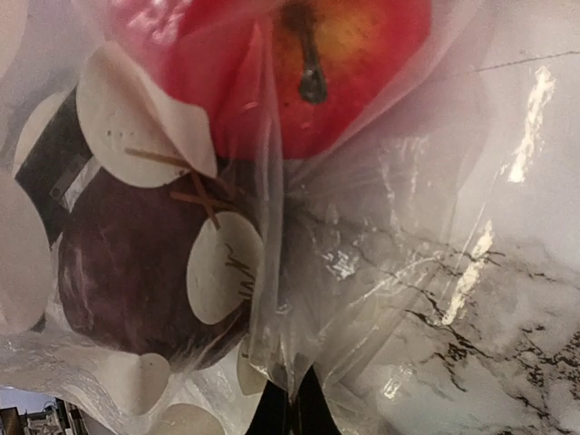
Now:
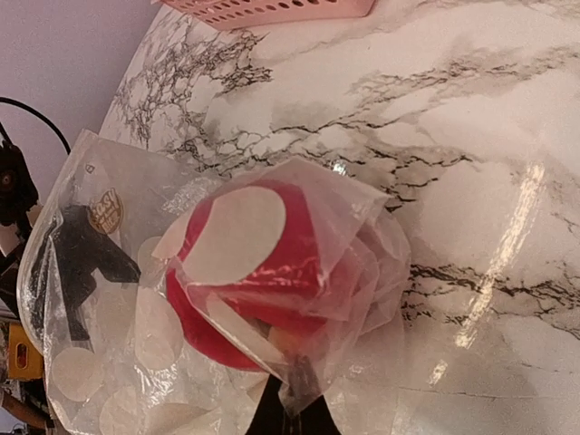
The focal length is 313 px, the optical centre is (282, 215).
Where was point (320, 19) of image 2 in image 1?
out of view
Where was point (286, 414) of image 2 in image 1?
on the gripper
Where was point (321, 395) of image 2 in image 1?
on the gripper
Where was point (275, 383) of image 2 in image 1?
on the gripper
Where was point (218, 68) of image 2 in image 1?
out of view
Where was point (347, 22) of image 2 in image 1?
out of view
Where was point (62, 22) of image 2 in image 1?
out of view
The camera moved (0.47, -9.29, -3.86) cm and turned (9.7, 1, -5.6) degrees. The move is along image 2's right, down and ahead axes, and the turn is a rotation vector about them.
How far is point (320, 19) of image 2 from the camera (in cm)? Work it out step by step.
Match in image 1: out of view, so can't triangulate
Estimated depth ≈ 19.2 cm
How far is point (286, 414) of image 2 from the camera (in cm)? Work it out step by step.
Match in image 1: it moves with the camera, so can't triangulate
Estimated depth ≈ 6.5 cm
